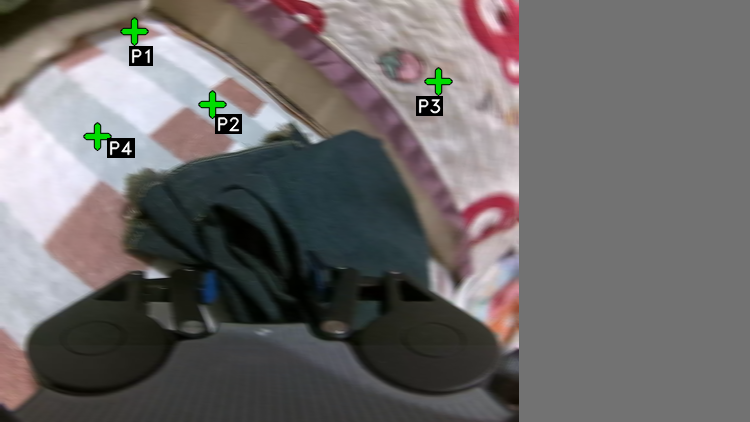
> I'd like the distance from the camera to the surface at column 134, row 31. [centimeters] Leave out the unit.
27.4
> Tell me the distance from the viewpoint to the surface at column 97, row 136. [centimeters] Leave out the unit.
18.1
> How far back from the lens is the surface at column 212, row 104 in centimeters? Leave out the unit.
29.0
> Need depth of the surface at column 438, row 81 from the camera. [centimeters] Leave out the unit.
29.5
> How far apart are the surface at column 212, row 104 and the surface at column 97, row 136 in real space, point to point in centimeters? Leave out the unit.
15.4
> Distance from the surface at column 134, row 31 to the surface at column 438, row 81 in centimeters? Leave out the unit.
50.9
